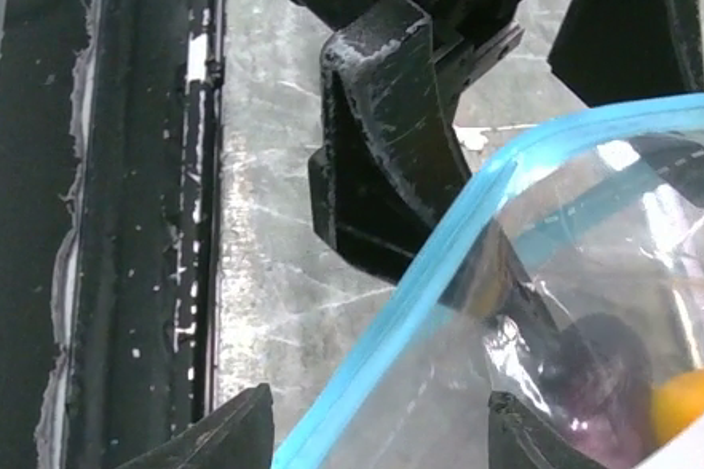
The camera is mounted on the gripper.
Input: If the blue zip strip must leave the photo by the nearest side, which way does it travel, left or right?
Output: right
Input: Would turning the camera right swing it toward or away from the blue zip strip?
Output: toward
